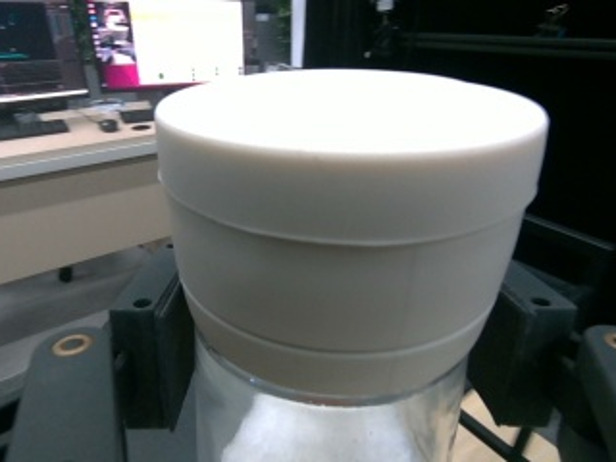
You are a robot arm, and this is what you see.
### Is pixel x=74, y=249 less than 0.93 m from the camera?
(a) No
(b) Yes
a

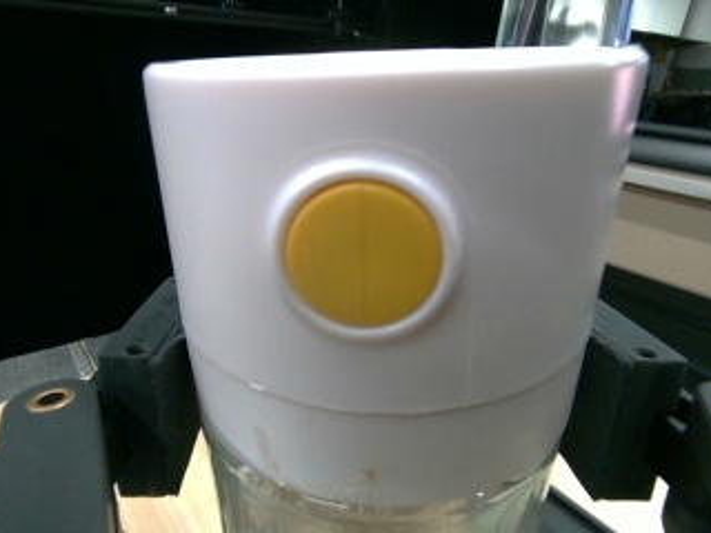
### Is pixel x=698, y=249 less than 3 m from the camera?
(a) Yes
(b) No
a

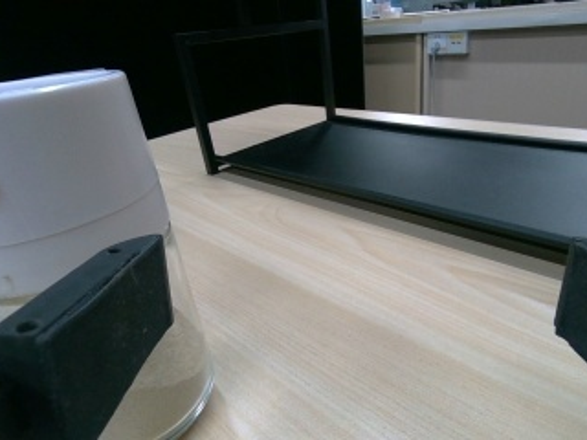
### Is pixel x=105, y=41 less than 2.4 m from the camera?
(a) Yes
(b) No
a

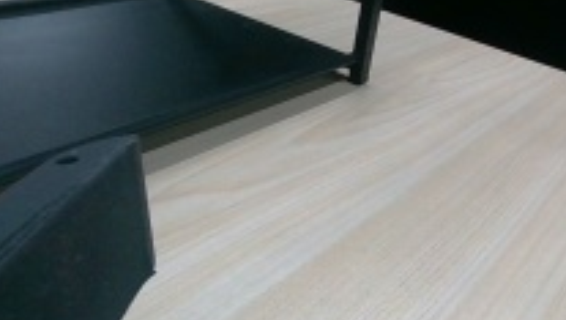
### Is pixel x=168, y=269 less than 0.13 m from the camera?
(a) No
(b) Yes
a

